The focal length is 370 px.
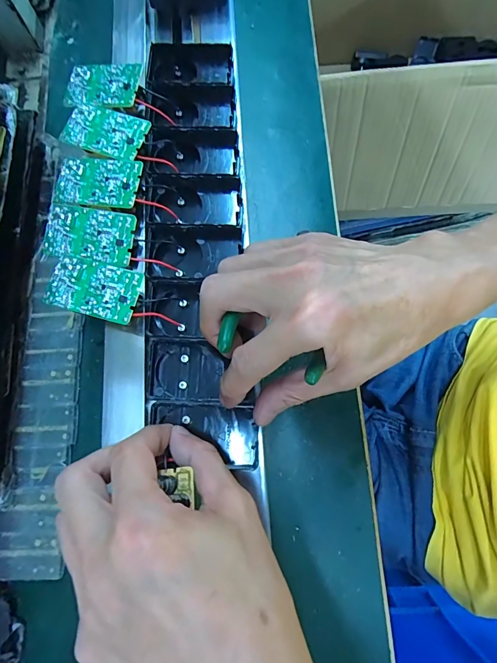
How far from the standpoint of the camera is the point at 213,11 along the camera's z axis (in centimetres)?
33.8

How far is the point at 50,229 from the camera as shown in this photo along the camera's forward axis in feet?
0.859

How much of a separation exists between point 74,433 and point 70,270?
0.470ft

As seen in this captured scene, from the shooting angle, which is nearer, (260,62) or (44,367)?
(44,367)

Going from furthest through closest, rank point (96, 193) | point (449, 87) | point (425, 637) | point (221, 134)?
point (425, 637) → point (449, 87) → point (221, 134) → point (96, 193)

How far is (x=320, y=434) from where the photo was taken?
308 mm

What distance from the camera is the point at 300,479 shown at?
0.302 m

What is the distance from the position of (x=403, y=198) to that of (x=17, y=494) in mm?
612

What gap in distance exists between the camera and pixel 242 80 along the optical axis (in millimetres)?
385

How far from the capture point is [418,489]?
38.9 centimetres

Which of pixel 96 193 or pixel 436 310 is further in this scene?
pixel 96 193

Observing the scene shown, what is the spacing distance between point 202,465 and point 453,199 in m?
0.568

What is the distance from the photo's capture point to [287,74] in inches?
15.56

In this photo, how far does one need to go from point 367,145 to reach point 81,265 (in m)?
0.431

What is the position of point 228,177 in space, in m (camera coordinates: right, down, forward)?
(-0.016, -0.119, 0.281)

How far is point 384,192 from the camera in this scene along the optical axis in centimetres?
56.2

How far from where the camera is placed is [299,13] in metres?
0.406

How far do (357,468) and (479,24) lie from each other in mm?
1036

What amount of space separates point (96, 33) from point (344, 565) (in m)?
0.596

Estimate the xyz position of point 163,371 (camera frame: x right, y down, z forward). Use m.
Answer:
(-0.061, 0.028, 0.262)

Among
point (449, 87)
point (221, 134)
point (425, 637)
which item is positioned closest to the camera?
point (221, 134)

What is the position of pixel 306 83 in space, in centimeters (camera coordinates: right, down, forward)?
(6.2, -26.6, 39.2)

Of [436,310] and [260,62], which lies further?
[260,62]
